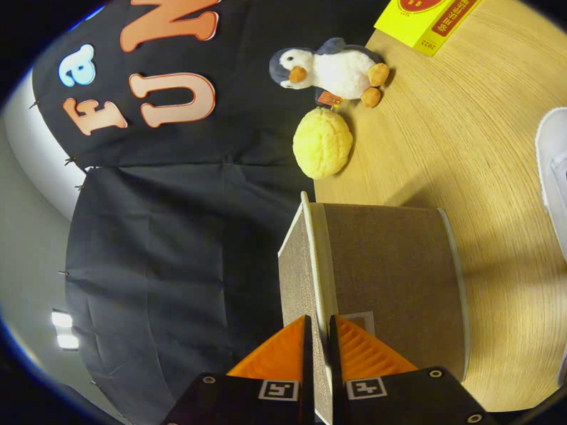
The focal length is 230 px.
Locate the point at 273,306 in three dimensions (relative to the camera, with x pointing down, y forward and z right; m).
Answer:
(0.448, 0.913, -0.052)

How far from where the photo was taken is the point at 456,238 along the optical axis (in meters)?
0.214

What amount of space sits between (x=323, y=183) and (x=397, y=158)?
340 mm

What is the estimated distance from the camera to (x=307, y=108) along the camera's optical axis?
0.783m

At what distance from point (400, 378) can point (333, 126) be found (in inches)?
18.75

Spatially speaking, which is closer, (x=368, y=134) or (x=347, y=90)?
(x=347, y=90)

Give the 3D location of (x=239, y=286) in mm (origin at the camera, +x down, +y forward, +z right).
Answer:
(346, 921, -188)

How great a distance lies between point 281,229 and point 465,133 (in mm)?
885

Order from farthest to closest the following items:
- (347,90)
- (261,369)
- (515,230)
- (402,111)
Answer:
(347,90) → (402,111) → (515,230) → (261,369)

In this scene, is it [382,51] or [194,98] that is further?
[194,98]

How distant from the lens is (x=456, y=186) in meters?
0.218

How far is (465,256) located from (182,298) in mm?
981

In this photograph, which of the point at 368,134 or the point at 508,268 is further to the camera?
the point at 368,134

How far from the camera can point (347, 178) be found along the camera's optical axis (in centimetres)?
51.6

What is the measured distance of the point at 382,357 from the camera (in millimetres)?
77

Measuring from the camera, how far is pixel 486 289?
0.159m

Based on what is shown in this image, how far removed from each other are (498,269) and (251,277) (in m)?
0.898

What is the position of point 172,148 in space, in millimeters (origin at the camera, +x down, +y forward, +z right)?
(-332, 953, -512)

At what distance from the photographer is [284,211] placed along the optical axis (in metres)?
1.031

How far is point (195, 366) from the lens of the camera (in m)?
0.762

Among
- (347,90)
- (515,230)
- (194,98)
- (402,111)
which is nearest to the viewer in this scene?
(515,230)

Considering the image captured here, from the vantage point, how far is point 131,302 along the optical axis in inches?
31.79

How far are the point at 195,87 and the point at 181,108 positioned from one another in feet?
0.407
